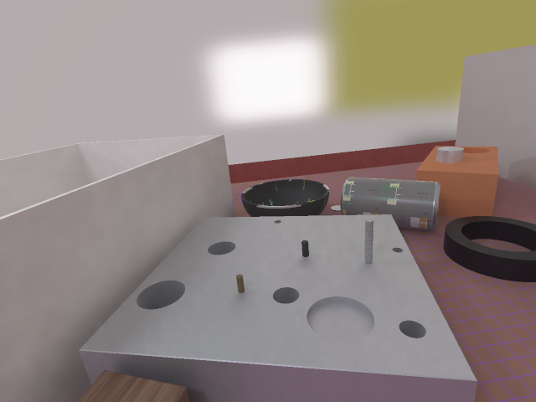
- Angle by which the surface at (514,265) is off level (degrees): 90°
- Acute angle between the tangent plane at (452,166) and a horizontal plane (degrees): 2°
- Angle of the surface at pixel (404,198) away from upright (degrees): 32°
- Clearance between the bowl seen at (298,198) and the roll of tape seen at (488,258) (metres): 0.151 metres
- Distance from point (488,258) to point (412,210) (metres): 0.103 metres
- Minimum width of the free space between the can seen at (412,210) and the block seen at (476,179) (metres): 0.022 metres
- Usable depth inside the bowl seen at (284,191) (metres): 0.048 metres
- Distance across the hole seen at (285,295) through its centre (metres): 0.018 metres
